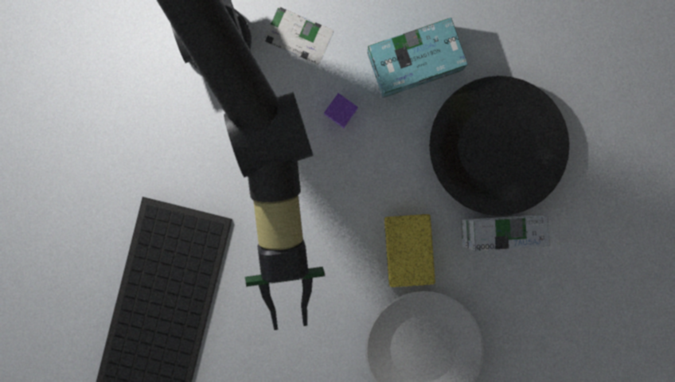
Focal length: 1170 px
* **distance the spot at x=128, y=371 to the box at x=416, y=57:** 0.59 m
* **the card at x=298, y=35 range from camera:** 1.66 m
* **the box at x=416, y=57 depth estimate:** 1.59 m
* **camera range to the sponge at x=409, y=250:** 1.63 m
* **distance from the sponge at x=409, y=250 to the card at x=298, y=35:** 0.34 m
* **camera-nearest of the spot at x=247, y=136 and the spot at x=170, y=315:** the spot at x=247, y=136
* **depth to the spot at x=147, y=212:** 1.65 m
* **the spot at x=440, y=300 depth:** 1.64 m
